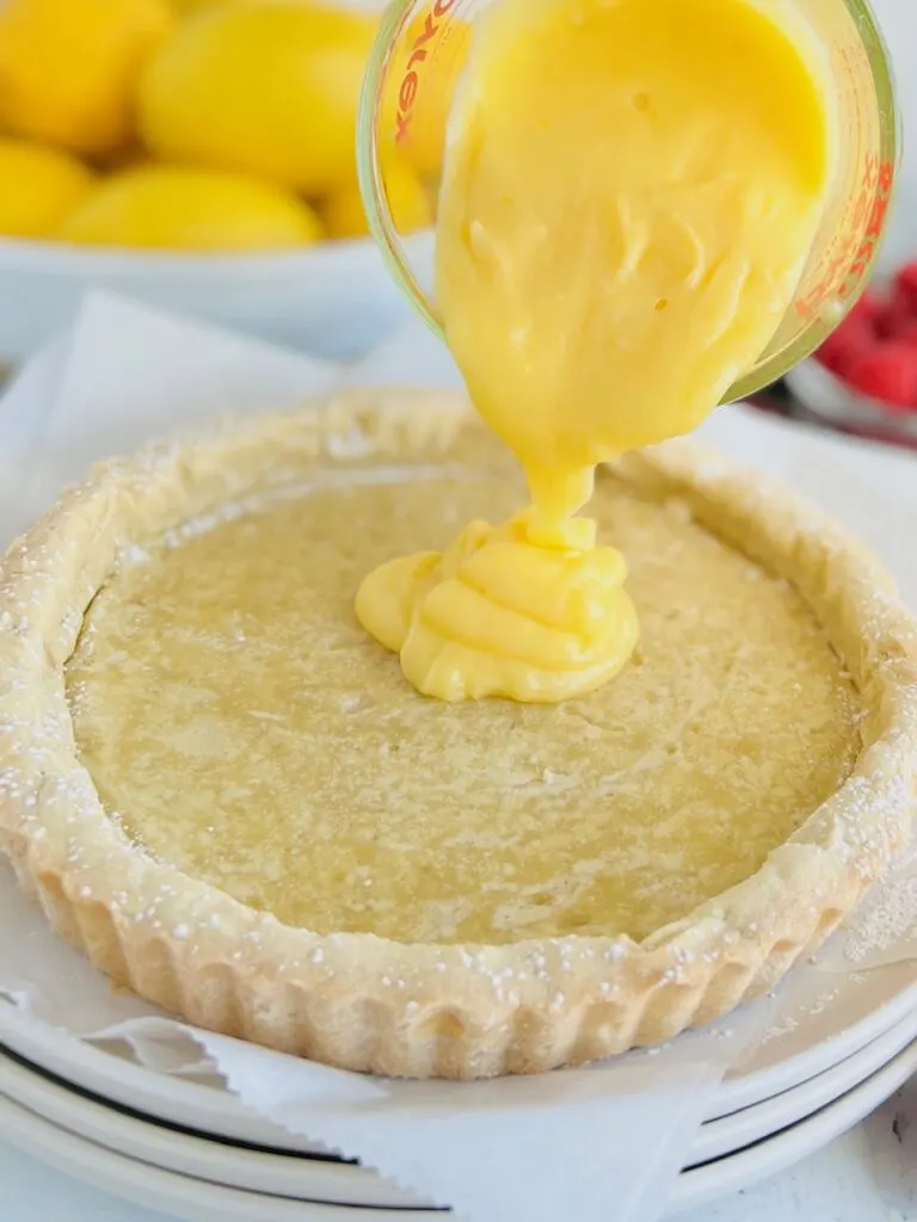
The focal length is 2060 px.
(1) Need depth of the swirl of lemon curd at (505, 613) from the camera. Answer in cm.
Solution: ~52.5 cm
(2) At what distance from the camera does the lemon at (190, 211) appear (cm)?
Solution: ~68.0 cm
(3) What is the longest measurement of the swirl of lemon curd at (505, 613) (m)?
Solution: ~0.071 m
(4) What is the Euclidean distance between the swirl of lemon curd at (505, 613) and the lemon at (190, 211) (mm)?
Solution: ~227 mm
